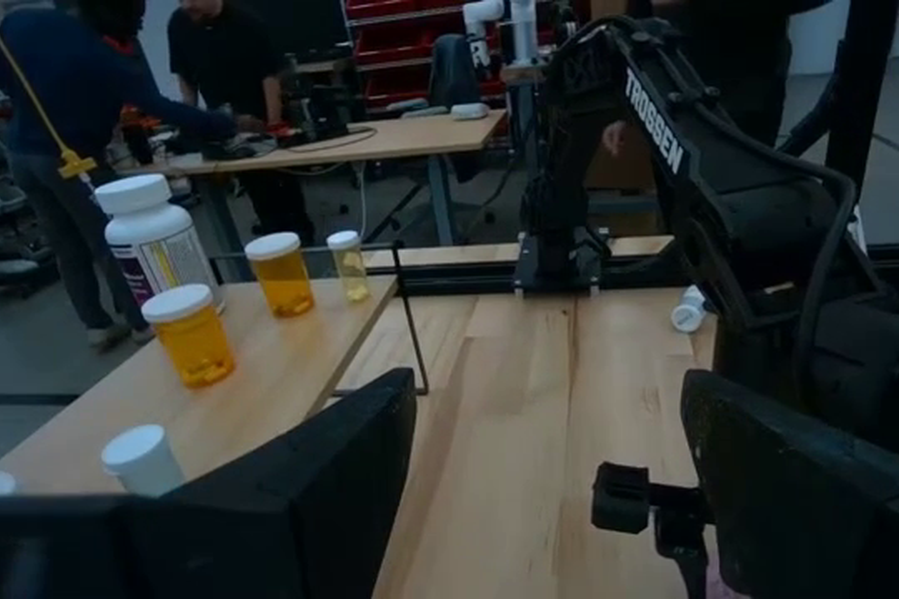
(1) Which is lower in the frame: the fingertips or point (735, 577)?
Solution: point (735, 577)
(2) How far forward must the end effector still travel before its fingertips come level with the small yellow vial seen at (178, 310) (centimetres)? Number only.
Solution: 25.2
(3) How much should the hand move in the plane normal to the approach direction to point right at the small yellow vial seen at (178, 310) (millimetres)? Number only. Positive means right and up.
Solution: -241, -76
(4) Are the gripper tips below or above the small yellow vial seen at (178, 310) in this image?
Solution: below
